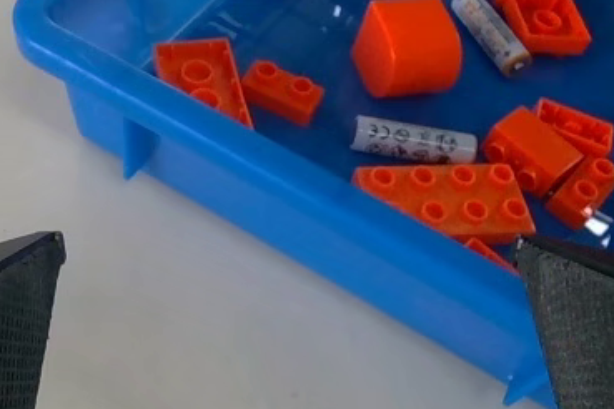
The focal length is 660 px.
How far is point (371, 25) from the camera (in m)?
0.26
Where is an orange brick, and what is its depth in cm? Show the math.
Position in the image: (275, 90)
Endpoints: (245, 76), (315, 109)
Span in the image = √((315 - 245)² + (109 - 76)²) = 77 px
True span ≈ 2.9 cm
Depth = focal length · true span / span in the image = 660 · 2.9 / 77 = 24.9 cm
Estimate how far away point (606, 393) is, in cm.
7.6
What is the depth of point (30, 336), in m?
0.09
